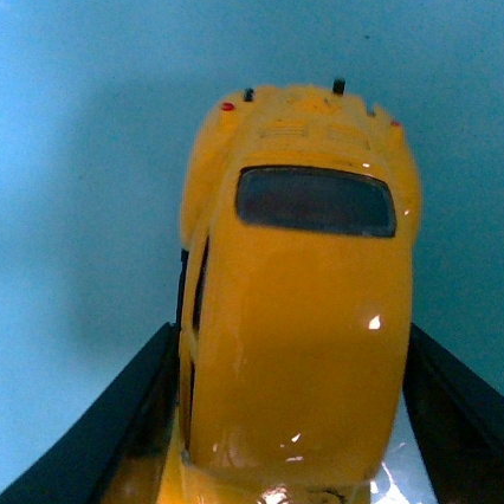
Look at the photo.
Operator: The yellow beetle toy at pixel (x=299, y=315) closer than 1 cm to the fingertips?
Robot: no
